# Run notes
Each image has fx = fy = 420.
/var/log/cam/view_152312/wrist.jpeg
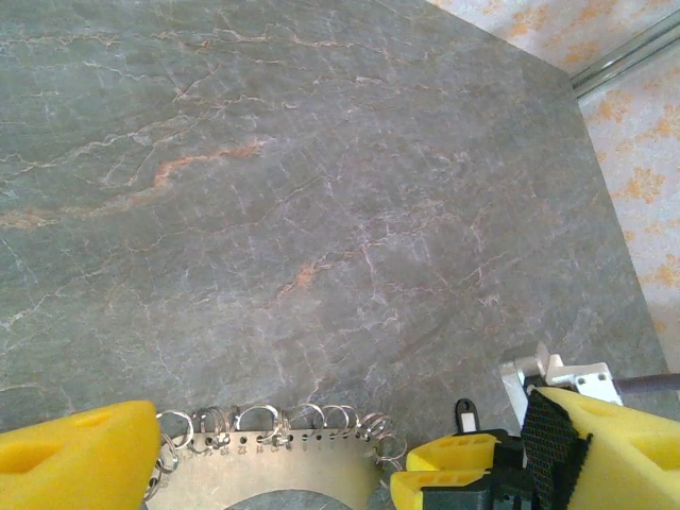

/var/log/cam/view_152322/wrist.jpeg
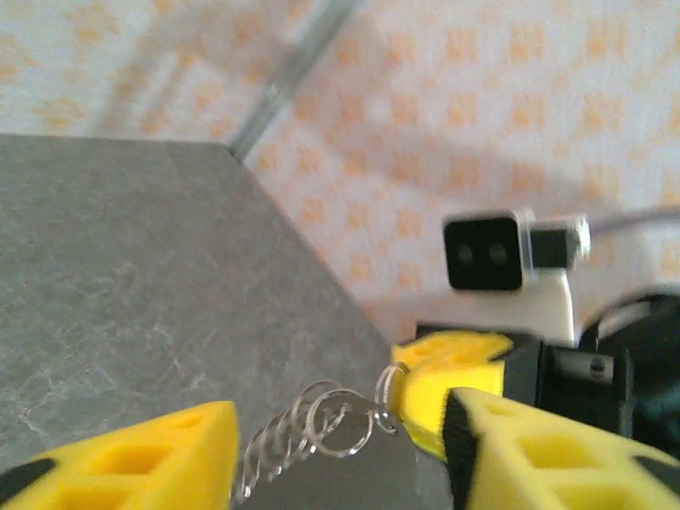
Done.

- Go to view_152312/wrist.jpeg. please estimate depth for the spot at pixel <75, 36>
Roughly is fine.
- About 26 cm
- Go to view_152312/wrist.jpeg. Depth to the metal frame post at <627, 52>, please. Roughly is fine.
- About 64 cm
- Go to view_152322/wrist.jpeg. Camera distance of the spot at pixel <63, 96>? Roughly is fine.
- About 50 cm
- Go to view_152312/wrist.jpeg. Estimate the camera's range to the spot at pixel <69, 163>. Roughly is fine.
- About 23 cm
